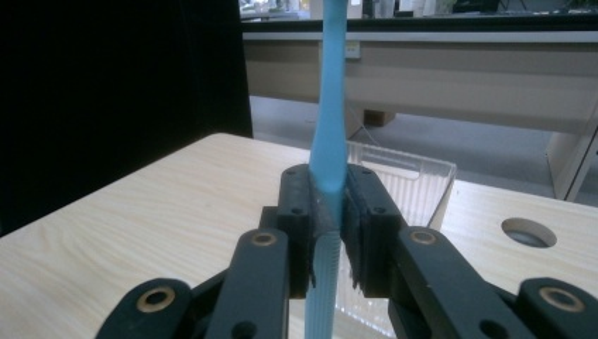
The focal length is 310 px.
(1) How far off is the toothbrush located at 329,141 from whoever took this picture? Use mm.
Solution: 89
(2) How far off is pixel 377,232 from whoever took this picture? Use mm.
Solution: 75
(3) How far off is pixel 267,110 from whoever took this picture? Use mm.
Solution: 2761
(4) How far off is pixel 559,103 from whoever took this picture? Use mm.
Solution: 1193
